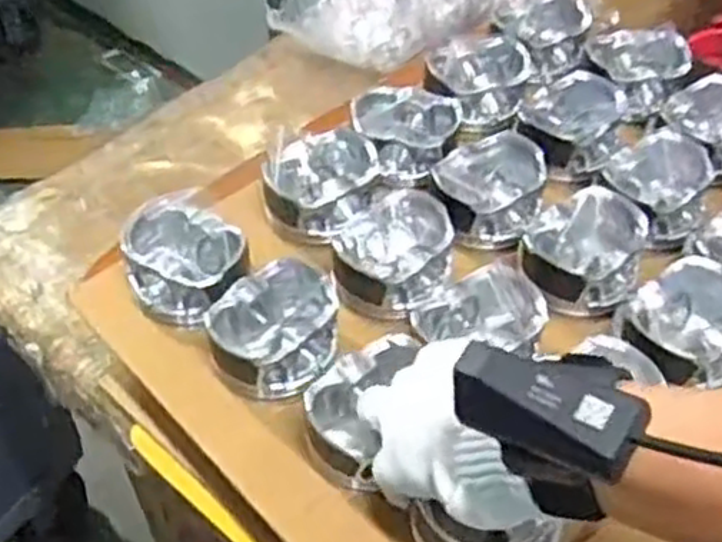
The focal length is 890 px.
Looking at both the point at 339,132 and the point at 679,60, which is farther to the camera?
the point at 679,60

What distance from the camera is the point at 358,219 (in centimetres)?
60.5

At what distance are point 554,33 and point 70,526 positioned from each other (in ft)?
3.179

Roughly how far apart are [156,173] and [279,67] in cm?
18.7

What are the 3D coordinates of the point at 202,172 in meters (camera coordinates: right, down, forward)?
(-0.141, -0.087, 0.783)

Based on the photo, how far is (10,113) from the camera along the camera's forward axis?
219.0cm

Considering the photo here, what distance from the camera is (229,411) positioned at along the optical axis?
54.3 centimetres

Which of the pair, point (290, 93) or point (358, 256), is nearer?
point (358, 256)

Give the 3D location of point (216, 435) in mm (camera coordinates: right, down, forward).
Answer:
(-87, 99, 531)

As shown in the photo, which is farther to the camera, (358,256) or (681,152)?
(681,152)

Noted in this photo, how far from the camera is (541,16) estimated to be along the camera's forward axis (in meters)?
0.764

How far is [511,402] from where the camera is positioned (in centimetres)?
33.8

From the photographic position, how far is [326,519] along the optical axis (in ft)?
1.620

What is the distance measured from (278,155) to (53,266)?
0.226 m

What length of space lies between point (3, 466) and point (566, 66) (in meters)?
0.885

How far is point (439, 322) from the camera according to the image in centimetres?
55.2

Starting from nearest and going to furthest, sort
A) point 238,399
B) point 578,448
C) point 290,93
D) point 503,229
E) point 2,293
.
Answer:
point 578,448, point 238,399, point 503,229, point 2,293, point 290,93

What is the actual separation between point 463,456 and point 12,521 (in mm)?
973

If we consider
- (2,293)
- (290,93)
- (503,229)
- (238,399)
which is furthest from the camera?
(290,93)

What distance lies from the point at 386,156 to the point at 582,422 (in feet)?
1.211

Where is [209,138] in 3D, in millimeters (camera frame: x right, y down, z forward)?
(-138, -120, 798)

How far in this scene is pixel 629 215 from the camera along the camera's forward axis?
23.69 inches

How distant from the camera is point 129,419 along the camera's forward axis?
2.014 feet
